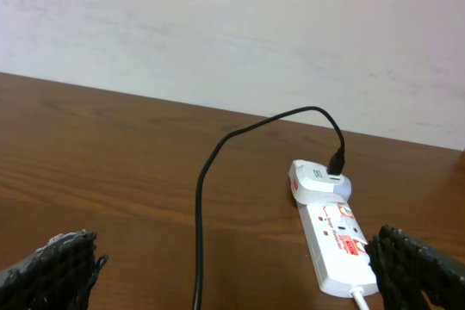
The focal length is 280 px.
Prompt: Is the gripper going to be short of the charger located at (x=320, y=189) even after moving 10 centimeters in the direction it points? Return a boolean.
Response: true

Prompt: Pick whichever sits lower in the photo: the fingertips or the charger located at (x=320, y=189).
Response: the fingertips

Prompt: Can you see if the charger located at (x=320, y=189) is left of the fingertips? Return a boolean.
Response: false

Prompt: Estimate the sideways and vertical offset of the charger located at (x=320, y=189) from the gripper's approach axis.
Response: right: 11.3 centimeters / down: 11.1 centimeters

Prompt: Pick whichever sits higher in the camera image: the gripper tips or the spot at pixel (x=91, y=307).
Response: the gripper tips

